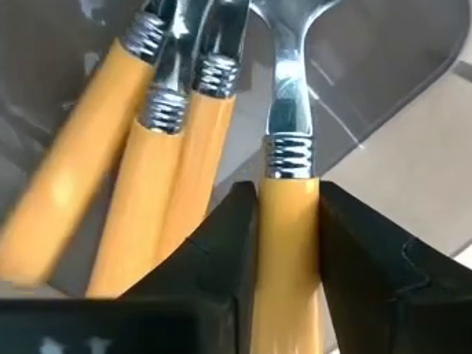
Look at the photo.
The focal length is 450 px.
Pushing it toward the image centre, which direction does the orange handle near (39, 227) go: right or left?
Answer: right
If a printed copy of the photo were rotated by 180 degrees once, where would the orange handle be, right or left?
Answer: right
